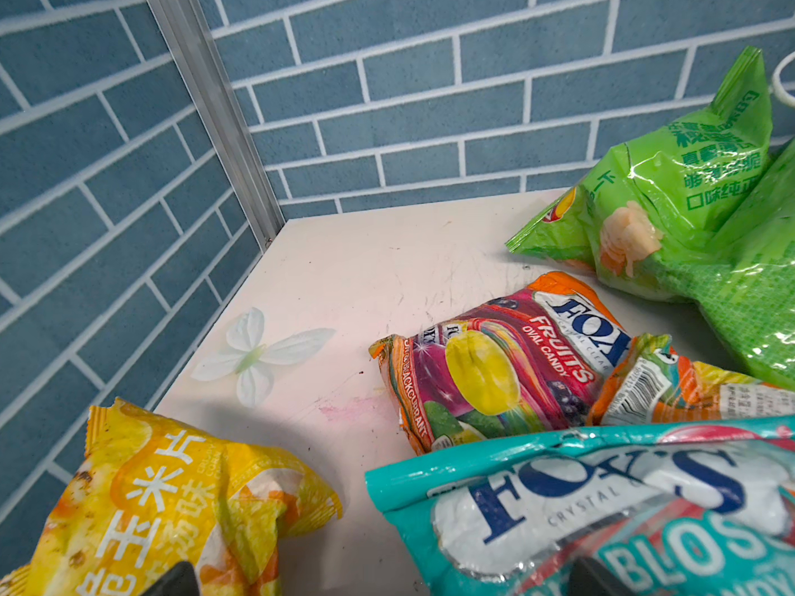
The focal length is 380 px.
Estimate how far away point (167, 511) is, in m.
0.14
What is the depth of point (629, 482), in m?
0.09
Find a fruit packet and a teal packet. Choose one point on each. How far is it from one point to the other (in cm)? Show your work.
Fruit packet: pixel (505, 370), depth: about 18.3 cm
Teal packet: pixel (665, 500), depth: about 8.8 cm
Gap across the image: about 2.5 cm
Depth gap = 18.3 - 8.8 = 9.5 cm
Distance = sqrt(gap across the image^2 + depth gap^2) = sqrt(2.5^2 + 9.5^2) = 9.8 cm
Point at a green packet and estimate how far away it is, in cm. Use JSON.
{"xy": [658, 195], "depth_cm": 21.2}
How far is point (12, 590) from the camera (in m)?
0.13
